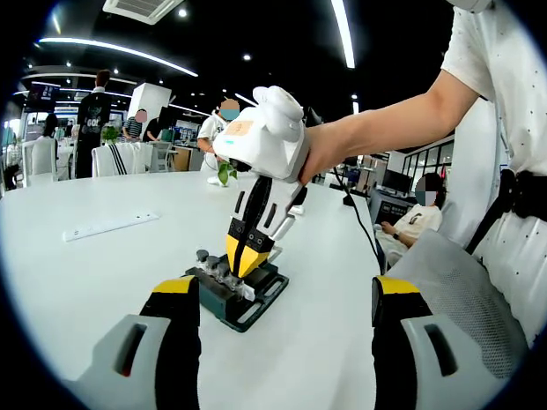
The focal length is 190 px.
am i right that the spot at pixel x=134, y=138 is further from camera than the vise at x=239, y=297 yes
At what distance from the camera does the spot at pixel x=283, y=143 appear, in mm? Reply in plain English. The range from the camera to the spot at pixel x=283, y=143 is 150 mm.
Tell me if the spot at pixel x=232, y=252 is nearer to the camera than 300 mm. yes
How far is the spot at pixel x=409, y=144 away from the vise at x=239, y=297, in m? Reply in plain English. The 3D distance between the spot at pixel x=409, y=144 and the vise at x=239, y=297 comes to 0.305 m.
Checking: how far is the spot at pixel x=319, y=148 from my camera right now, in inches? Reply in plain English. The distance between the lens and the spot at pixel x=319, y=148 is 7.3 in.
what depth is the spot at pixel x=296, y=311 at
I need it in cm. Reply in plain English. The depth of the spot at pixel x=296, y=311 is 25.5 cm.
